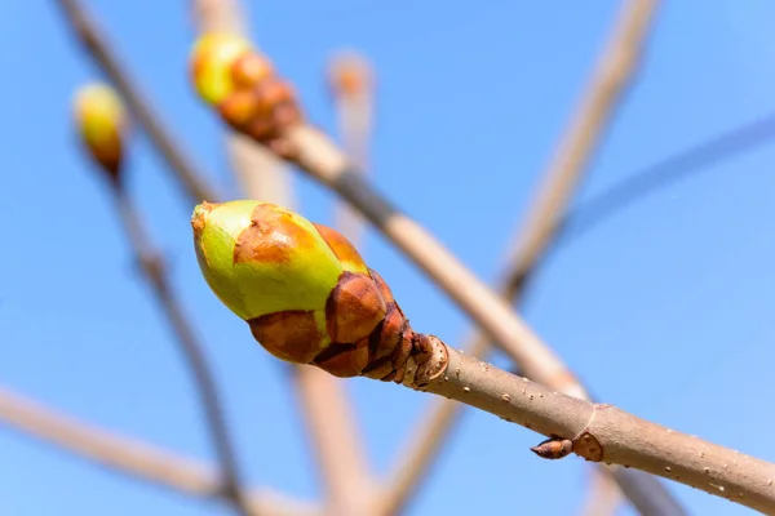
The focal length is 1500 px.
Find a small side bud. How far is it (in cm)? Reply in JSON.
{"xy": [101, 125], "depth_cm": 33.4}
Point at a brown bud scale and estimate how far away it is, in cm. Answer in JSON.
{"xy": [288, 334], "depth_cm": 15.4}
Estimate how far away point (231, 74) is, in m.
0.246
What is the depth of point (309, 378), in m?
0.442
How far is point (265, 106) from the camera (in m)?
0.247
